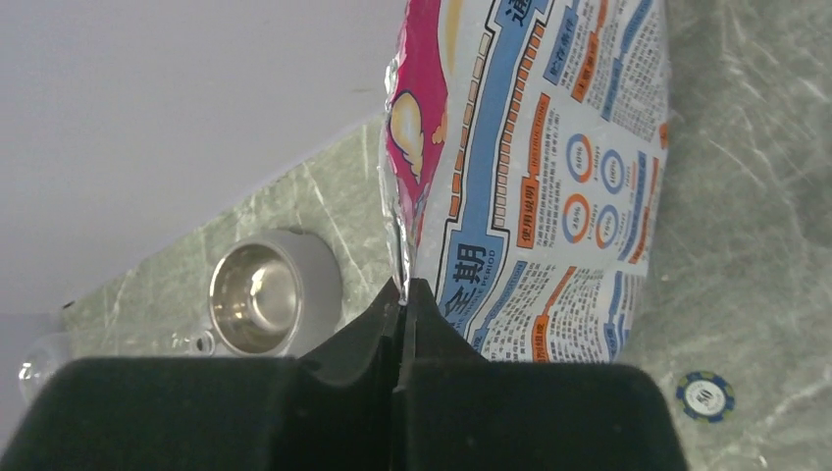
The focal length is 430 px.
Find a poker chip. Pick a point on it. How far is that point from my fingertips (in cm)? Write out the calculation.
Where the fingertips would meet: pixel (407, 287), depth ≈ 14.9 cm
Poker chip: pixel (705, 399), depth ≈ 34.0 cm
Ahead = object depth - fingertip depth = 34.0 - 14.9 = 19.1 cm
Right of the fingertips ≈ 23.4 cm
Down from the fingertips ≈ 11.6 cm
Straight-line distance = √(ahead² + right² + down²) = √(19.1² + 23.4² + 11.6²) = 32.4 cm
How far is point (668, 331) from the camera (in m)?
0.356
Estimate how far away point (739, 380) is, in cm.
33.4
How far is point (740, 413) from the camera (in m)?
0.333
